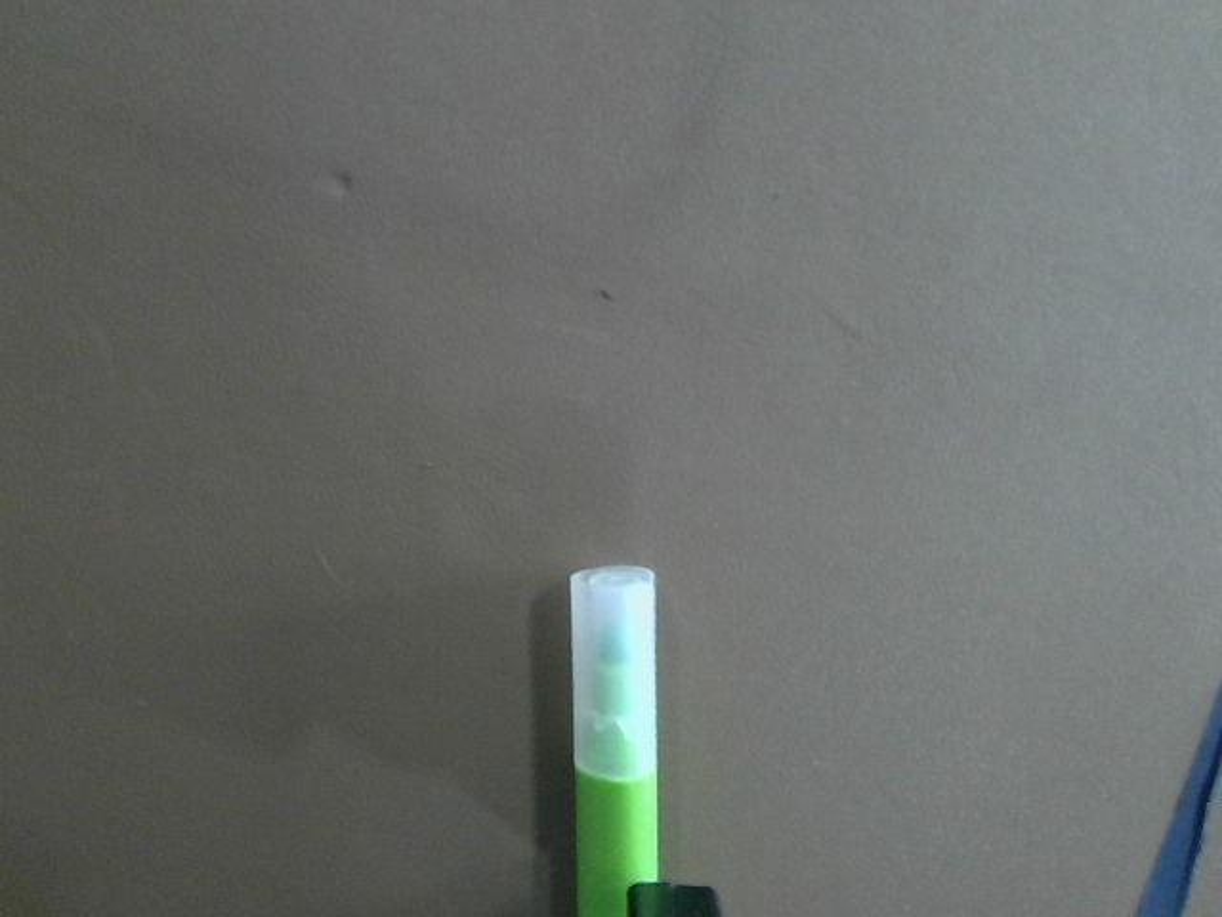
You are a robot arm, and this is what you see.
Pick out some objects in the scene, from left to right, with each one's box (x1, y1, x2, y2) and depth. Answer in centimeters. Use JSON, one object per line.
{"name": "green highlighter", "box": [571, 565, 659, 917], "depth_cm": 15.8}
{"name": "blue strip", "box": [1138, 690, 1222, 917], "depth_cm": 18.6}

